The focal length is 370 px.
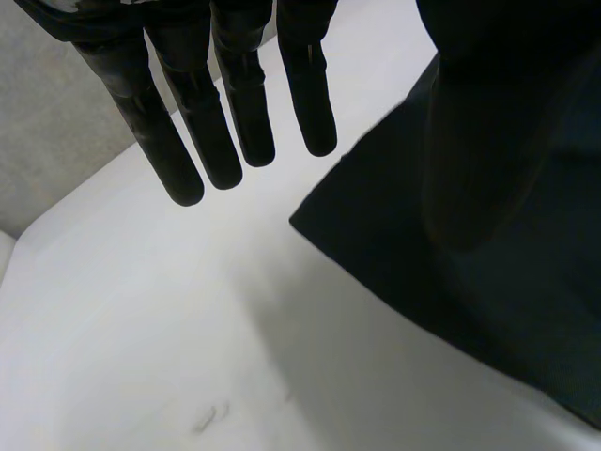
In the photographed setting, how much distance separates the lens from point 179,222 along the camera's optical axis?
406 millimetres

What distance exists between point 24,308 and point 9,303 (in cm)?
5.0

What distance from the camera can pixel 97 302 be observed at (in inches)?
14.80

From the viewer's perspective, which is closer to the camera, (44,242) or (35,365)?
(35,365)

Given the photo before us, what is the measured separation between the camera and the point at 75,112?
1.966 feet

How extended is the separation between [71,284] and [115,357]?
0.171m

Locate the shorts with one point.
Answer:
(488,263)

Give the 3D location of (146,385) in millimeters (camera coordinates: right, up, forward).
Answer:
(-115, -116, 271)

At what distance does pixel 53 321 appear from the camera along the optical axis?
392 mm

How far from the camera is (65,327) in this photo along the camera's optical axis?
37.4 centimetres

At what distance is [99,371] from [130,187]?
0.995 ft

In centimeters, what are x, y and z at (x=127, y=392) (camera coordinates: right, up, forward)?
(-13.1, -12.3, 27.4)

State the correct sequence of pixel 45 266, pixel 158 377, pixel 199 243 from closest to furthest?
pixel 158 377 → pixel 199 243 → pixel 45 266

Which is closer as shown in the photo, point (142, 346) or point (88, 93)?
point (142, 346)

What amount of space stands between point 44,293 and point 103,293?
125 millimetres

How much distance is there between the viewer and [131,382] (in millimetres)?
279

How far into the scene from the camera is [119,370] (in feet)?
0.964

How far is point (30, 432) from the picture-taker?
0.297 m
